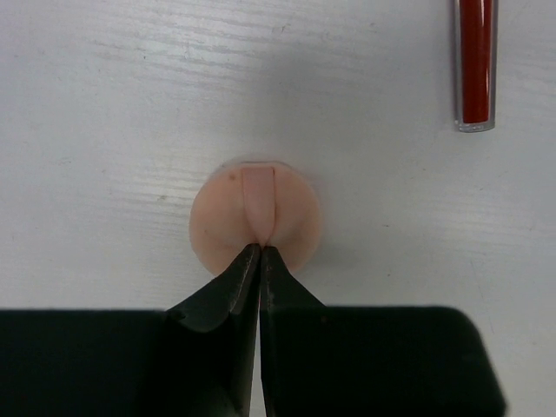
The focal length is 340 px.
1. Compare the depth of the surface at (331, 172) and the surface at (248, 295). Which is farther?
the surface at (331, 172)
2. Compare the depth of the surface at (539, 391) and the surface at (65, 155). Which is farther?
the surface at (539, 391)
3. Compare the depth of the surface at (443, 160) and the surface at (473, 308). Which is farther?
the surface at (473, 308)
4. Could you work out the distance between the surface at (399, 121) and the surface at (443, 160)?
about 2.7 centimetres
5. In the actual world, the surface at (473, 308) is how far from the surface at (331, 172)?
about 10.5 centimetres
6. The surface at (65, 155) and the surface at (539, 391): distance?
about 27.4 centimetres
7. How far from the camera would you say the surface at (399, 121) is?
about 13.9 centimetres
